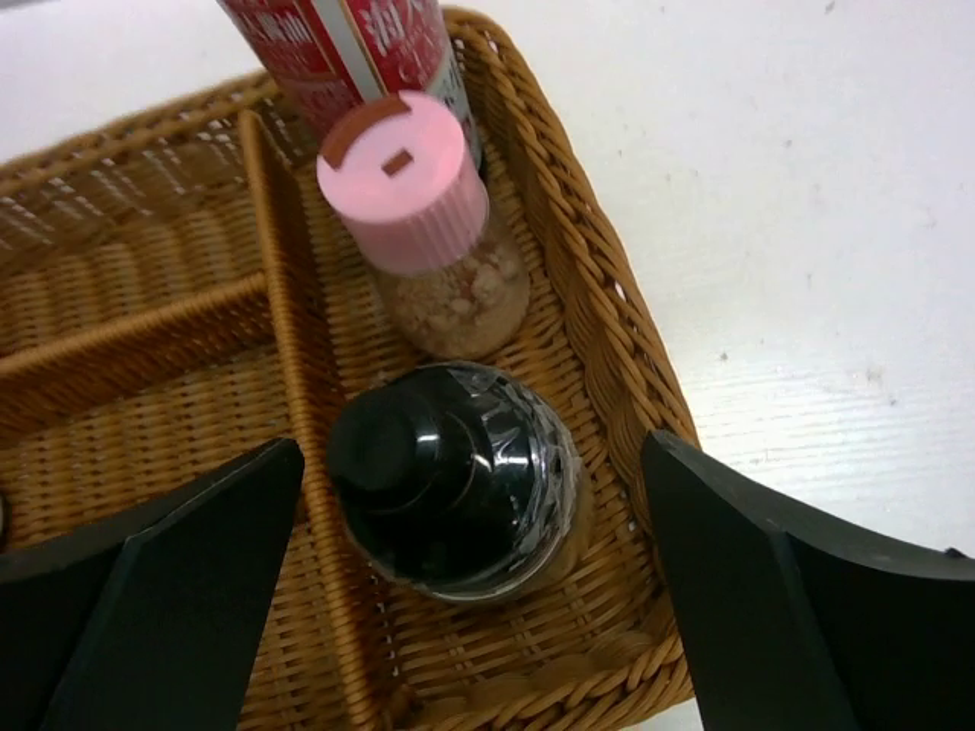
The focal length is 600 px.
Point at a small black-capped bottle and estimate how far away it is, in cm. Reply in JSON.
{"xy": [457, 480], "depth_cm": 11.8}
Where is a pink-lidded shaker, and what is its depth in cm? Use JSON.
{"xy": [410, 191], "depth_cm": 17.5}
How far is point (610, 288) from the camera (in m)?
0.220
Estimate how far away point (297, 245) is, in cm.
27.3
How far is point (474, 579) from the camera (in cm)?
13.7
